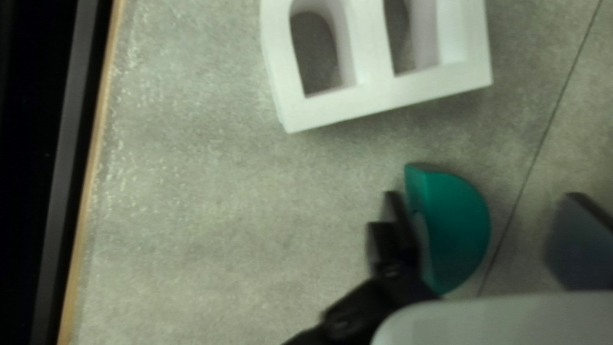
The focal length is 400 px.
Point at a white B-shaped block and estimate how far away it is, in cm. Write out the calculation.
Position in the image: (448, 23)
Opposite edges: (267, 67), (488, 45)
Span in the image = √((488 − 267)² + (67 − 45)²) = 222 px
True span ≈ 6.5 cm
Distance = focal length × true span / span in the image = 400 × 6.5 / 222 = 11.7 cm
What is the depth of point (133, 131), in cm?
15.0
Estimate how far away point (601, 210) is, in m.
0.136
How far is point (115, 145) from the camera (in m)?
0.150
